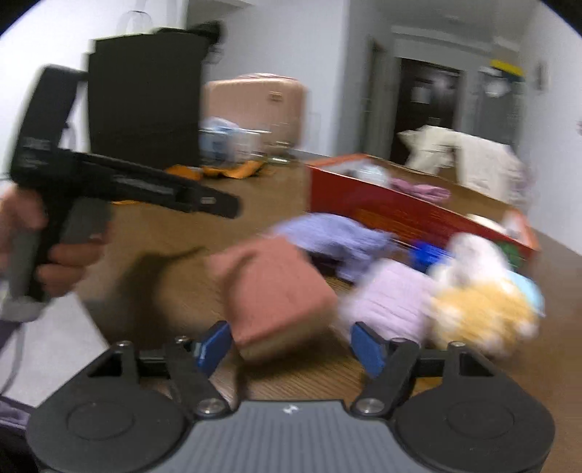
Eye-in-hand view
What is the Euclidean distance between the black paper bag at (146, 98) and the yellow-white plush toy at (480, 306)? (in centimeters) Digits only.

58.1

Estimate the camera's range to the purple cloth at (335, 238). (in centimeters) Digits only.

26.0

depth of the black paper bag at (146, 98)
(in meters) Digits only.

0.386

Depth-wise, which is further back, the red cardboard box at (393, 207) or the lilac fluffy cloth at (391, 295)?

red cardboard box

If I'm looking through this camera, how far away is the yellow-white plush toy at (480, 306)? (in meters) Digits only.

0.160

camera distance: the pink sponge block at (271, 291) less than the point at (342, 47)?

Yes

